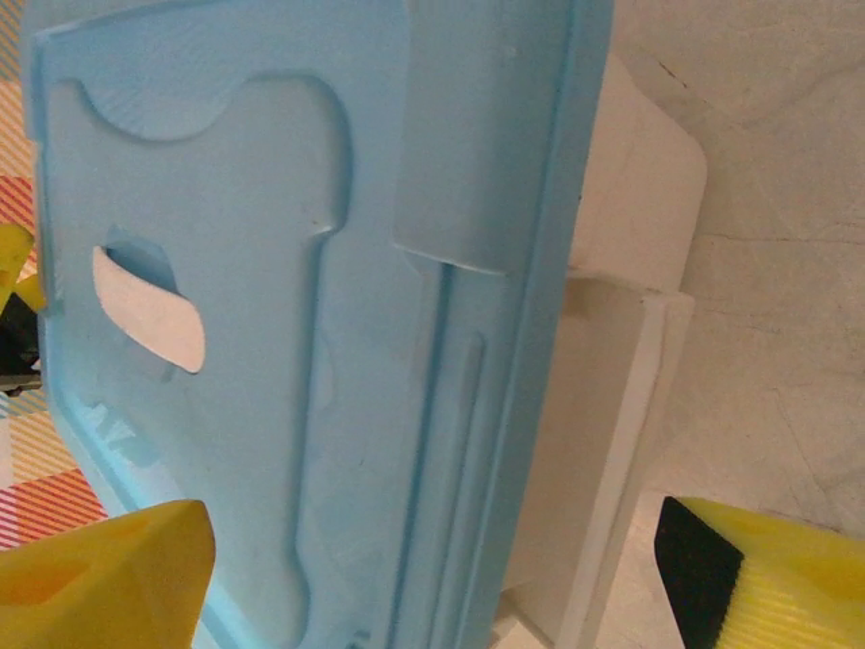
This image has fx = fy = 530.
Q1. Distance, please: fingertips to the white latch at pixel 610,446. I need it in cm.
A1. 4.0

